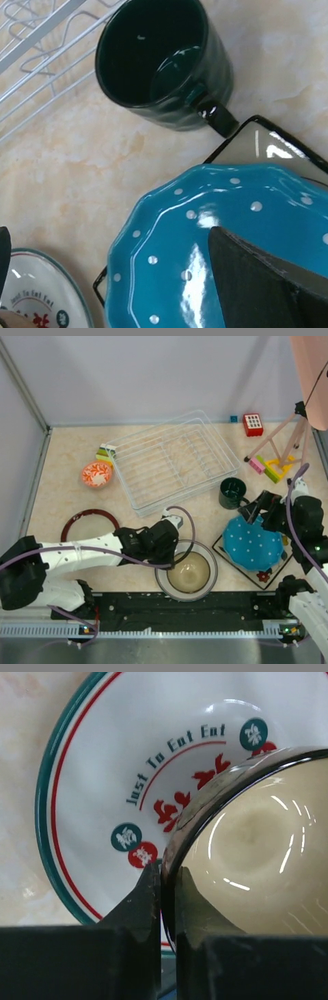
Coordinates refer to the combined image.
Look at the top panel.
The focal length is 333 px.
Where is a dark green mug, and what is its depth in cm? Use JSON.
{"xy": [161, 61], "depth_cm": 30.5}
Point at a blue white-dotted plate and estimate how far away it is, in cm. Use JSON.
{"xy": [169, 287], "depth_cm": 26.1}
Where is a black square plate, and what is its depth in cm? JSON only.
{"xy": [283, 146], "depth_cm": 23.5}
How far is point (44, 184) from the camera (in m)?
0.390
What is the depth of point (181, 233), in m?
0.259
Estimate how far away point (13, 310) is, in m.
0.387
